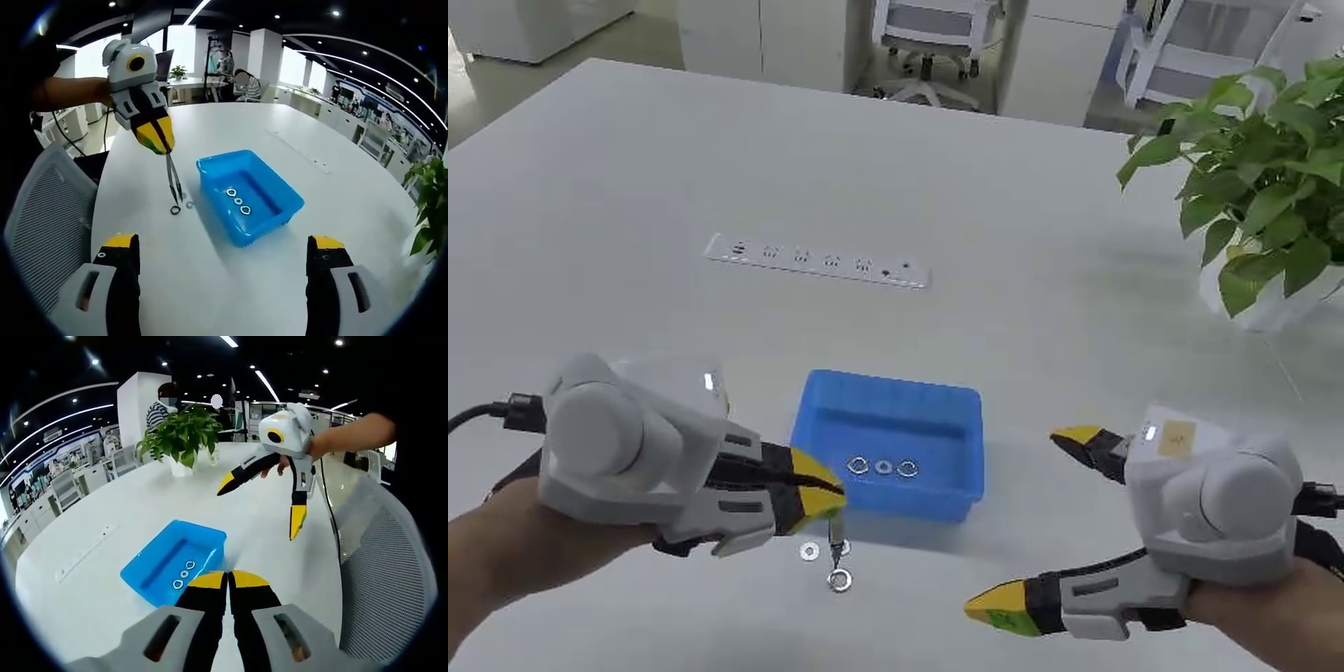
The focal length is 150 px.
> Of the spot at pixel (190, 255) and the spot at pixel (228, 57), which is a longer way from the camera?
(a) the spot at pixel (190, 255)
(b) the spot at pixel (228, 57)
b
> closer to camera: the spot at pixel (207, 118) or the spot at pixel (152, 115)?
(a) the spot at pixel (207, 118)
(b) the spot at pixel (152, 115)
b
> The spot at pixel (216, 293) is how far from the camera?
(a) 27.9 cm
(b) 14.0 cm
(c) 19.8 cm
b
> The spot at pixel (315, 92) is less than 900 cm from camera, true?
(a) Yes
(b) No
a
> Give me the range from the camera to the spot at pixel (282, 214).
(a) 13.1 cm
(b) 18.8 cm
b
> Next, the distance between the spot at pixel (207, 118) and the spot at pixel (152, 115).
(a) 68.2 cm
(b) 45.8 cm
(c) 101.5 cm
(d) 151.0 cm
b
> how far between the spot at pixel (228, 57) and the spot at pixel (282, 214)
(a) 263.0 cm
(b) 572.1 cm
a
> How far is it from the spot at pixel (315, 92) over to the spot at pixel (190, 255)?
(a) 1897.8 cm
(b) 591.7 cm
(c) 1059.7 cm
b
